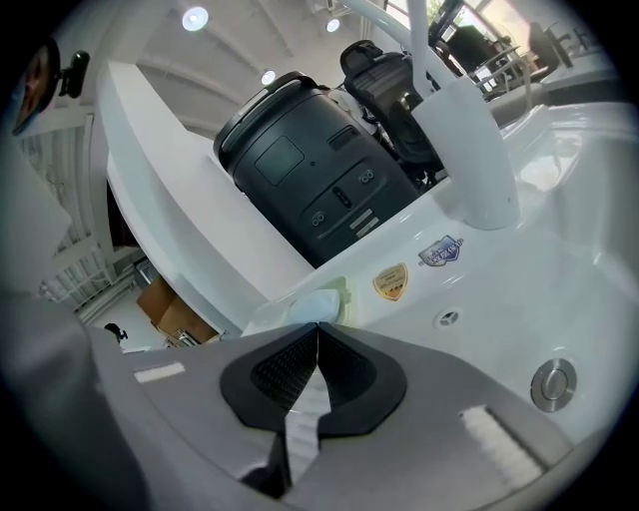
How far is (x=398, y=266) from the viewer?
14.7 cm

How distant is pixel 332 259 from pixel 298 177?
38.9 cm

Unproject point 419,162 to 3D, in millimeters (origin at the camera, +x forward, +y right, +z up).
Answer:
(674, 546, 495)

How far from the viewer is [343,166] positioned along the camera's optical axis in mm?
471

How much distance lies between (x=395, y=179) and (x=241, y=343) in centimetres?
61.6

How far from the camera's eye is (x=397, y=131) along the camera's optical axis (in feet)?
2.111

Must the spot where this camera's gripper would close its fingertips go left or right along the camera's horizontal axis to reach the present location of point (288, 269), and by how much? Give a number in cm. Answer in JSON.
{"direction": "left", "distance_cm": 8.8}

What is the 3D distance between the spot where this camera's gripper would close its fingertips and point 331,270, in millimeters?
112

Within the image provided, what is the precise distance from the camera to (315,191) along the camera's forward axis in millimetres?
497

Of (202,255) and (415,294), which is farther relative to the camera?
(202,255)

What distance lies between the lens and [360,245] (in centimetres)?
19.4

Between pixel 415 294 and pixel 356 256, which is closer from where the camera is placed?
pixel 415 294

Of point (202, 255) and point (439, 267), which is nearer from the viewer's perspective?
point (439, 267)

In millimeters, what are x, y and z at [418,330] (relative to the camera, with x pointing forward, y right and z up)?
(111, 87, -70)

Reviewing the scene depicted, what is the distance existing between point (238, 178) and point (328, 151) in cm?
35.1

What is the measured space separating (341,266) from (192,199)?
378mm

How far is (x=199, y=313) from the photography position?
35.83 inches

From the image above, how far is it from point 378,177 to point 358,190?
89mm

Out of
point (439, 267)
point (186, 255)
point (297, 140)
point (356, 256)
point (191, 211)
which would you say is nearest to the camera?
point (439, 267)

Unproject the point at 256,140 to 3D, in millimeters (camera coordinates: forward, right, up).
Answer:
(444, -231, 399)

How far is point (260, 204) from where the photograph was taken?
0.525m

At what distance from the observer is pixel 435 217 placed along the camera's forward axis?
0.140 metres

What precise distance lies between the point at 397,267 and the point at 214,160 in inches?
25.73

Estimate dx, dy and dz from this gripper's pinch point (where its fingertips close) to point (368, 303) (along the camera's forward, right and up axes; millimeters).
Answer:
(36, 55, 1)

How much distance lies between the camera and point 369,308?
0.137 m

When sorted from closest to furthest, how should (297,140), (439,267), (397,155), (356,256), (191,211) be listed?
(439,267) → (356,256) → (191,211) → (297,140) → (397,155)

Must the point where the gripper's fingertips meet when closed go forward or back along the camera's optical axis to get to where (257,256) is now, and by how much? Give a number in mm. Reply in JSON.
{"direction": "forward", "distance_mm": 258}
